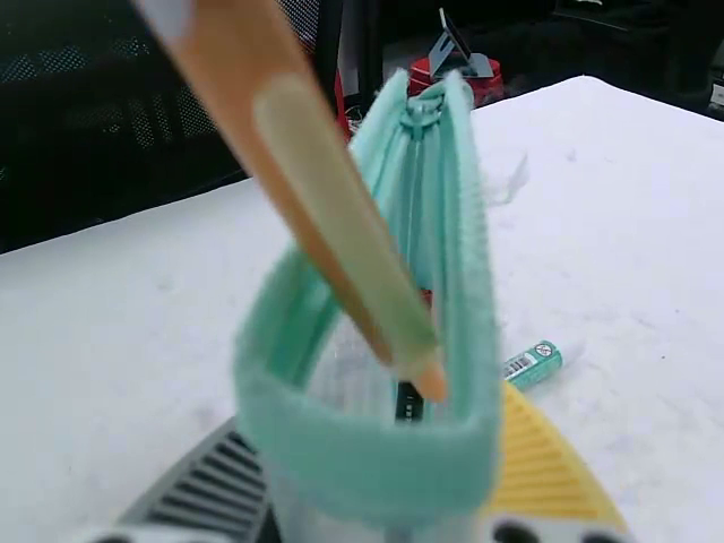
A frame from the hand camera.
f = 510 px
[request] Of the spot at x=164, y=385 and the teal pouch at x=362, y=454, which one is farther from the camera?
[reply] the spot at x=164, y=385
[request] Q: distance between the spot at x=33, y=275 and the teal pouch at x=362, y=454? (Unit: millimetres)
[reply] 428 millimetres
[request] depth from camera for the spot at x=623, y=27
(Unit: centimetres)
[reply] 143.0 centimetres
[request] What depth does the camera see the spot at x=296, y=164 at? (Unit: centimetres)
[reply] 7.0 centimetres
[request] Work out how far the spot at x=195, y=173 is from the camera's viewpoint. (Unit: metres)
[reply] 0.642 metres
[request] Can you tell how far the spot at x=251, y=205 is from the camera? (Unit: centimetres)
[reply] 47.6 centimetres
